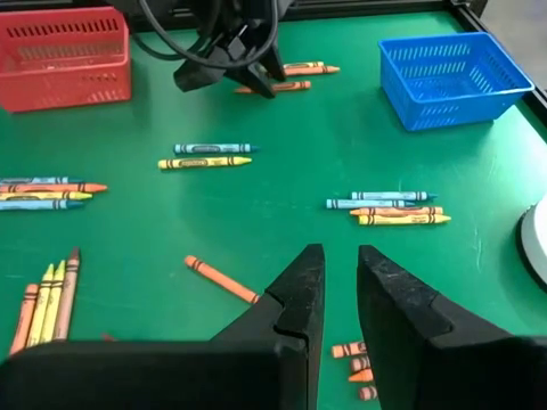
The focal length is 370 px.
**Question:** If sunlight bounced off a mirror at the blue crayon at (52, 204) and landed on the orange crayon at (194, 262), which way in the frame would the reflected light travel, right or left?
**Answer:** Right.

**Question:** Exchanging the blue crayon at (52, 204) with the orange crayon at (194, 262), does the orange crayon at (194, 262) travel toward the image's right or left side?
**Answer:** Left.

